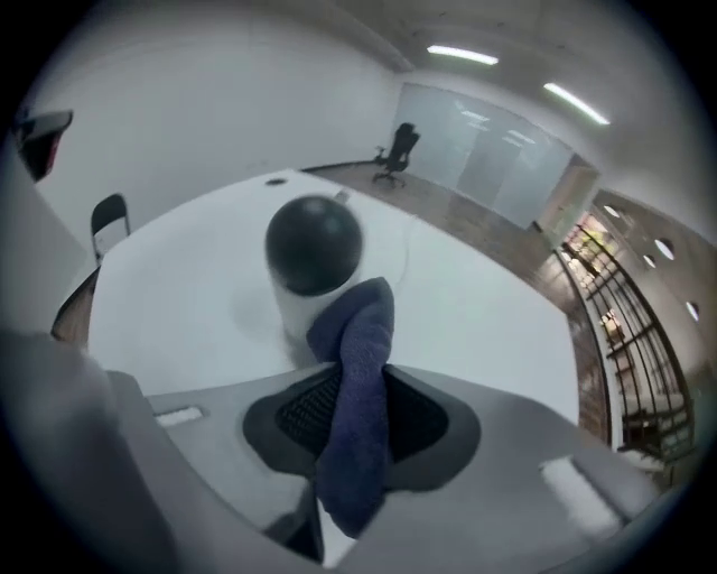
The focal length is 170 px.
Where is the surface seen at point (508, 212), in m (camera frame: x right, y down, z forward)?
(3.379, -1.687, 3.068)

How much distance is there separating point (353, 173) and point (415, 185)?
1312 mm

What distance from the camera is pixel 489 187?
304.3 centimetres

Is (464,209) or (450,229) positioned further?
(464,209)

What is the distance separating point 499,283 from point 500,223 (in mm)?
3779

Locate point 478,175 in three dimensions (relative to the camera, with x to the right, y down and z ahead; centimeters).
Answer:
(263.5, -249.5, 302.8)

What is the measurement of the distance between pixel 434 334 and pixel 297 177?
1.752 ft

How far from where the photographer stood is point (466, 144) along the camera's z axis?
277.9 centimetres

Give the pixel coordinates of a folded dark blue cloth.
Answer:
(355, 394)

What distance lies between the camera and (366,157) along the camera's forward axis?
3.755 metres

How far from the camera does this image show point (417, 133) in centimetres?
215.1

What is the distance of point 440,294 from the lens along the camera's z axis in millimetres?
220

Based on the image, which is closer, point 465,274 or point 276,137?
point 465,274

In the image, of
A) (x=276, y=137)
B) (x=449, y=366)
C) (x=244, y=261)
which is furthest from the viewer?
(x=276, y=137)

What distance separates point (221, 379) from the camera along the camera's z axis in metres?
0.112

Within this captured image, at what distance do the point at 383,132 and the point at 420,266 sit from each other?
5.154 metres

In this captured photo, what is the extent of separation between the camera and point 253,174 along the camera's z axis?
2072mm

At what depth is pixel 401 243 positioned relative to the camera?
0.282 meters
